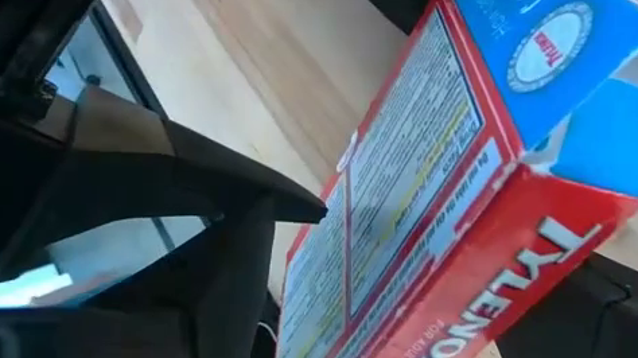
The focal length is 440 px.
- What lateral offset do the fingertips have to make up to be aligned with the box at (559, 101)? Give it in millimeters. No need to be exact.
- 20 mm to the right, approximately.
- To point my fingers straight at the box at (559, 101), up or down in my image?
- Should be up.
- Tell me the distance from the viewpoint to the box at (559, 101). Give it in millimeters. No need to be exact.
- Somewhere near 59 mm.
